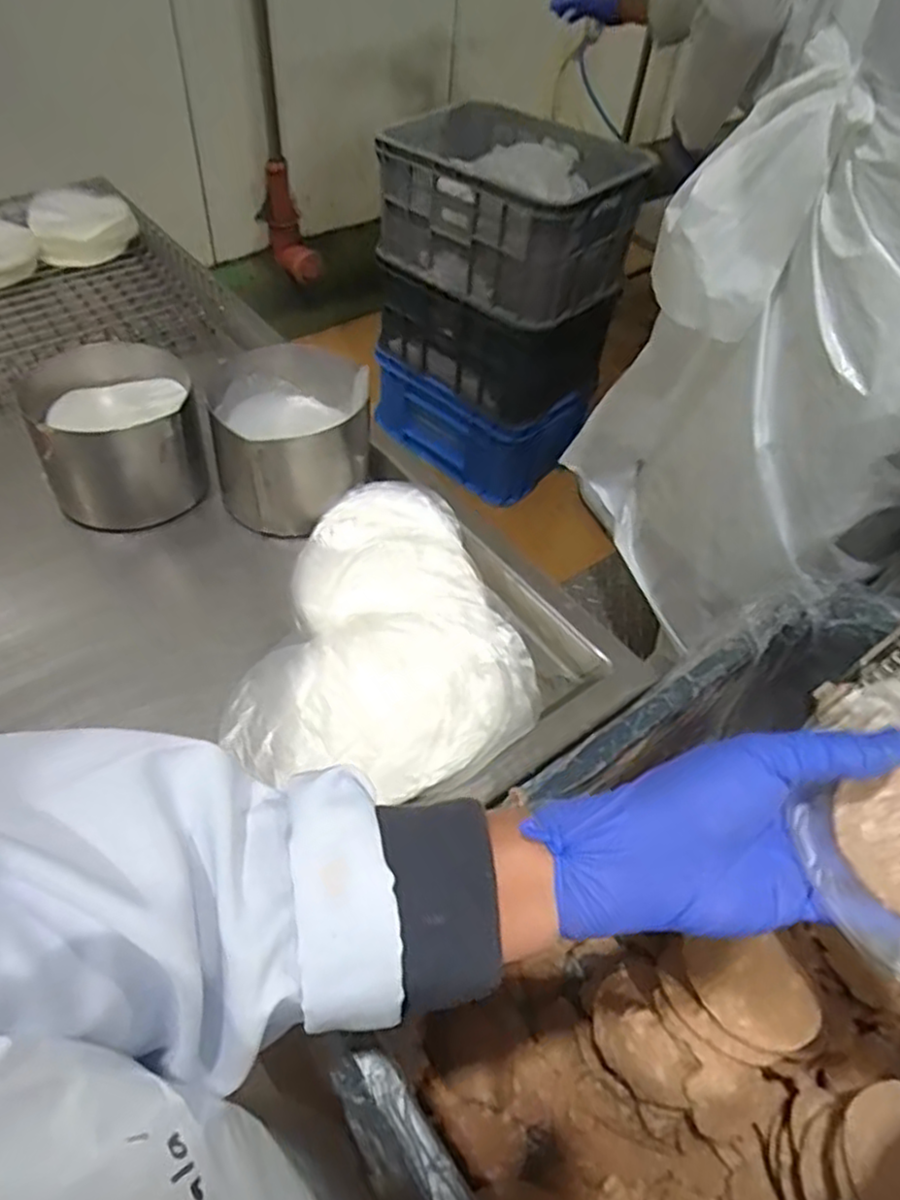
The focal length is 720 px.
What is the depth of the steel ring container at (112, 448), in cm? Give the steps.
Endpoints: (28, 433), (203, 433)
True span ≈ 15.9 cm
Span in pixels = 203 − 28 = 175 px
Distance from the camera = focal length × true span / span in pixels = 720 × 15.9 / 175 = 65.4 cm
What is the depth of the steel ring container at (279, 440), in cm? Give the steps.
Endpoints: (289, 343), (289, 539)
True span ≈ 18.0 cm
Span in pixels = 539 − 343 = 196 px
Distance from the camera = focal length × true span / span in pixels = 720 × 18.0 / 196 = 66.1 cm
